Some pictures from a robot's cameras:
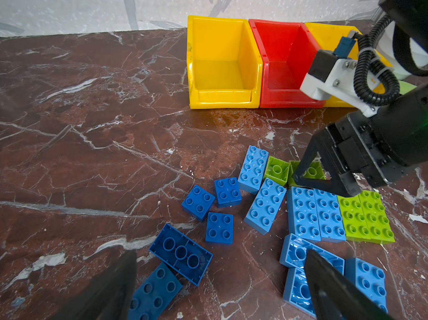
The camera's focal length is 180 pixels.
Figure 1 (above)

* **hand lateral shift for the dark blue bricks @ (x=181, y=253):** left by 42 mm
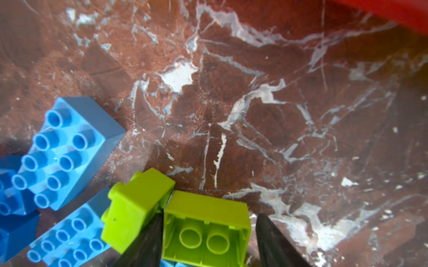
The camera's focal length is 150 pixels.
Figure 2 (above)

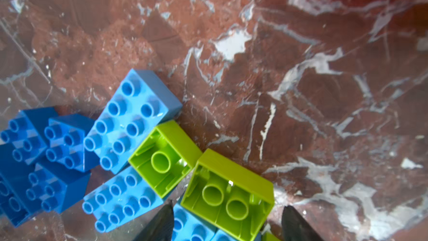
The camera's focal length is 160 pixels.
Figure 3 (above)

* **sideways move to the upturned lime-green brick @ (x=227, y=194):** right by 2 mm
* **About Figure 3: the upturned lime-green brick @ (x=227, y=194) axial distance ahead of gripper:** 9 mm
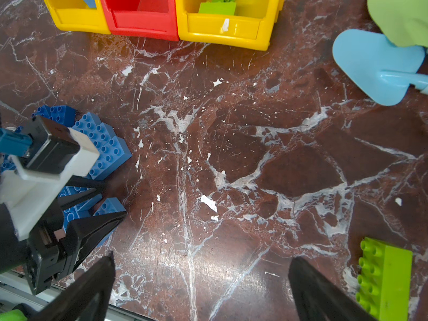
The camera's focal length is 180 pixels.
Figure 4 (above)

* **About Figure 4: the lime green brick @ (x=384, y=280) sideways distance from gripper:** right by 165 mm
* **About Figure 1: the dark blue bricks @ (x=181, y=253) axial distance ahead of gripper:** 74 mm
